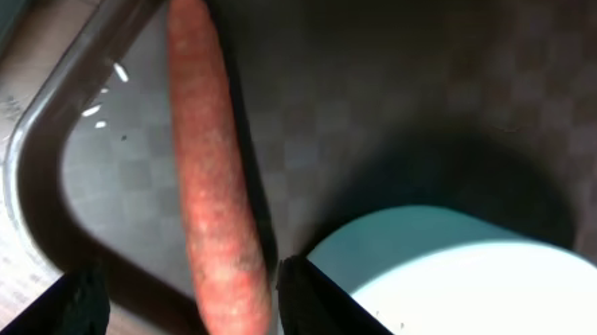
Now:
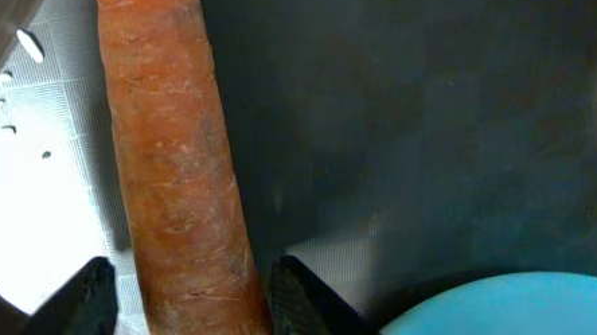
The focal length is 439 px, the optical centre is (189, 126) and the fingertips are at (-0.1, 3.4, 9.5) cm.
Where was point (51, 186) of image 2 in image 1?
[125, 157]
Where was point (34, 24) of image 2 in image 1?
[123, 61]
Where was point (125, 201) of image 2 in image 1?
[176, 162]
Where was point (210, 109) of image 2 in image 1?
[227, 112]
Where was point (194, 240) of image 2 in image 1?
[217, 183]
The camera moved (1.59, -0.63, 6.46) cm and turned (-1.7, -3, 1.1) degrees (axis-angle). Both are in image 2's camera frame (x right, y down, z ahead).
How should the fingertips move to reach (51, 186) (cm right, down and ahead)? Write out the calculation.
In image 1: (125, 157)
Lens distortion: small
Corrected for the turn = (125, 157) rotated by (1.7, 3, -1.1) degrees = (149, 145)
Parallax in x = 149 - 51 = 98 px
Pixels from centre = 149 - 189 = -40 px
Depth = (focal length · move right - pixels from centre · move ahead) / parallax = (439 · 1.59 - (-40) · 6.46) / 98 = (698.01 - (-258.4)) / 98 = 956.41 / 98 = 9.8 cm
Right of the camera = (x - centre x) · depth / focal length = (51 - 189) · 9.8 / 439 = -3.1 cm
Down from the camera = (y - centre y) · depth / focal length = (186 - 126) · 9.8 / 439 = 1.3 cm
From the fingertips = (right, down, depth) - fingertips = (-3.1, 1.3, 9.8) - (-0.1, 3.4, 9.5) = (-3.0, -2.1, 0.3) cm
Between the fingers? maybe
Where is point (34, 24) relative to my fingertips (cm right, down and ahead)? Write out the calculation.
In image 1: (123, 61)
Lens distortion: small
Corrected for the turn = (123, 61) rotated by (1.7, 3, -1.1) degrees = (145, 49)
Parallax in x = 145 - 34 = 111 px
Pixels from centre = 145 - 189 = -44 px
Depth = (focal length · move right - pixels from centre · move ahead) / parallax = (439 · 1.59 - (-44) · 6.46) / 111 = (698.01 - (-284.24)) / 111 = 982.25 / 111 = 8.8 cm
Right of the camera = (x - centre x) · depth / focal length = (34 - 189) · 8.8 / 439 = -3.1 cm
Down from the camera = (y - centre y) · depth / focal length = (24 - 126) · 8.8 / 439 = -2.0 cm
From the fingertips = (right, down, depth) - fingertips = (-3.1, -2.0, 8.8) - (-0.1, 3.4, 9.5) = (-3.0, -5.4, -0.7) cm
Between the fingers? no
